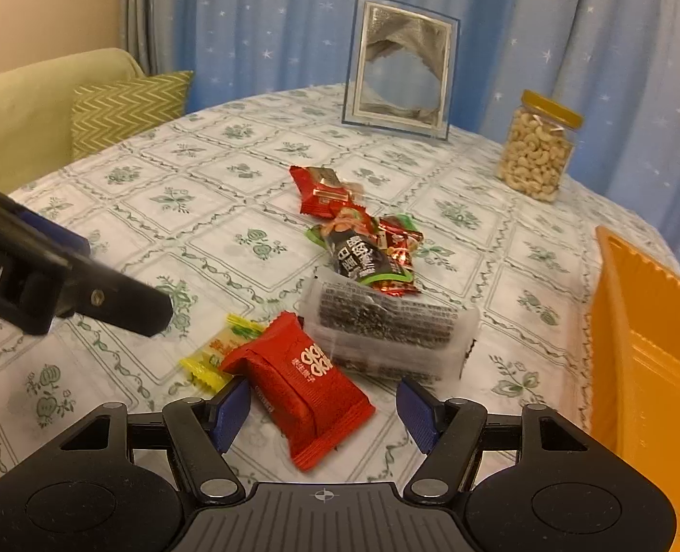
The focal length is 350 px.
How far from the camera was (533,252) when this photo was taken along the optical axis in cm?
31.4

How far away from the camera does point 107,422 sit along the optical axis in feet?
0.232

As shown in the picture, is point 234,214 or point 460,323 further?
point 234,214

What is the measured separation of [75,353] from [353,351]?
0.497ft

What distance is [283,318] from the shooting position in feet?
0.531

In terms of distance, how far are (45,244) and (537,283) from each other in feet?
1.050

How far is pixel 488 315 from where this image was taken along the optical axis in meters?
0.232

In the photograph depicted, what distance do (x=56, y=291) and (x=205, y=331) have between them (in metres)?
0.111

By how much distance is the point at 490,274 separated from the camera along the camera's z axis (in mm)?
272

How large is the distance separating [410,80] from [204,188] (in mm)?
360

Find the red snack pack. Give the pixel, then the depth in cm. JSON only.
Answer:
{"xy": [302, 383], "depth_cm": 14.1}

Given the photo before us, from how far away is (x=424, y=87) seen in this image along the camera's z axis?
19.30 inches

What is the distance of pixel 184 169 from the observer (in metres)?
0.338

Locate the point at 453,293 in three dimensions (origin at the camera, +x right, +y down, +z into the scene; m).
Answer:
(0.080, 0.012, 0.246)

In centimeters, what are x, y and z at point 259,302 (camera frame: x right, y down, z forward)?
(-4.8, 1.6, 21.0)

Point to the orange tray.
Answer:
(637,350)

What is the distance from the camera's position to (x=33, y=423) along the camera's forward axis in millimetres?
117

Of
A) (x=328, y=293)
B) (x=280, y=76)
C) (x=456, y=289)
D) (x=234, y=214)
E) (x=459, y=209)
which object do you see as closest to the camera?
(x=328, y=293)

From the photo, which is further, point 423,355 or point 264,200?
point 264,200
